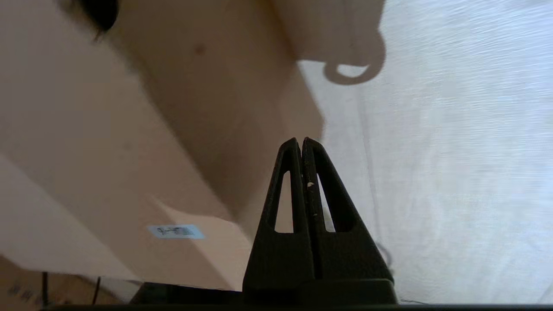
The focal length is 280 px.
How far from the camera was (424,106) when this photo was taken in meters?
0.225

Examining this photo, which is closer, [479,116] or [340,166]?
[479,116]

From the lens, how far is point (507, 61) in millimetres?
185

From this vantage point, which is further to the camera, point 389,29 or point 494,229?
point 494,229

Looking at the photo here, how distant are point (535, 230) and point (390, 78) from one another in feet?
0.842

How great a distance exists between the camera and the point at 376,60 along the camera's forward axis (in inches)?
8.19

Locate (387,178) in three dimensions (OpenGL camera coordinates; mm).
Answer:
(118, -24, -299)

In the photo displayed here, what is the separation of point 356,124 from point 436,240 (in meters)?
0.225

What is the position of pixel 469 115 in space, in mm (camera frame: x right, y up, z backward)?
(154, 33, -221)

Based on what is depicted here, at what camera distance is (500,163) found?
24.7 centimetres

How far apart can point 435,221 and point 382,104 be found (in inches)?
7.49

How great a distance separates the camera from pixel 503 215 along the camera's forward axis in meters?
0.298

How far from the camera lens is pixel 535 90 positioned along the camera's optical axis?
7.63 inches

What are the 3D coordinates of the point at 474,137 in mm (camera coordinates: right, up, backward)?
(167, 16, -234)

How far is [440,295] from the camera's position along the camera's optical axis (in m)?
0.486

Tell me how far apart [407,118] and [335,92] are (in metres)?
0.066

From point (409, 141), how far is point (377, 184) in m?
0.072

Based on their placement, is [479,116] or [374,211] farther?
[374,211]

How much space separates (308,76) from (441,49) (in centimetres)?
9.8

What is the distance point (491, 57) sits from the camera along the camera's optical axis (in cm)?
18.6

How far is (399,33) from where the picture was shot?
0.623 feet
